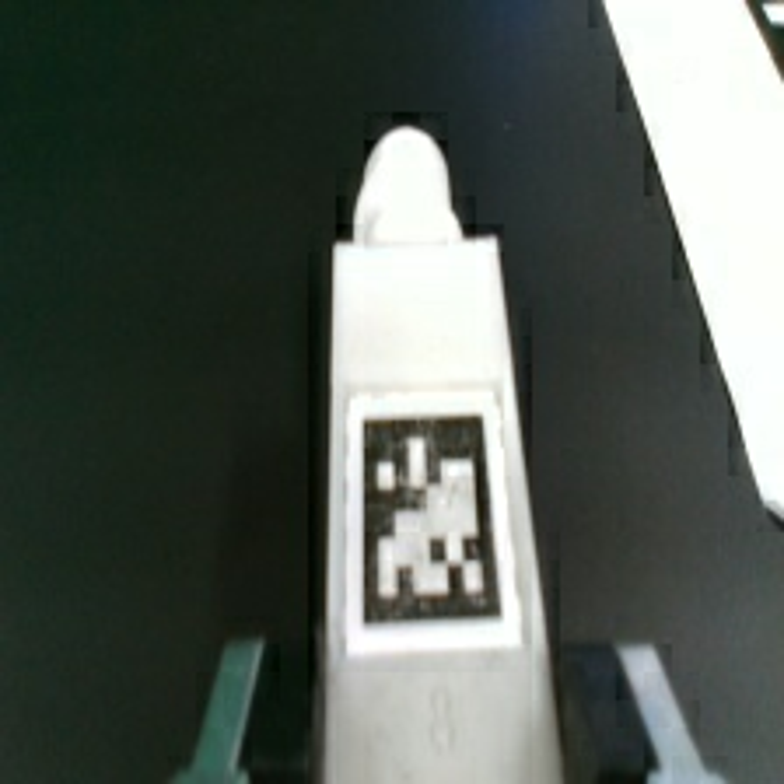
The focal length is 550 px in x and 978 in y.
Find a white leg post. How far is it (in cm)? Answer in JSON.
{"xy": [425, 386], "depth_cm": 7.7}
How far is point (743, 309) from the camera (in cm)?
14.4
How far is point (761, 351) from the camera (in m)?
0.14
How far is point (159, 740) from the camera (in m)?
0.10
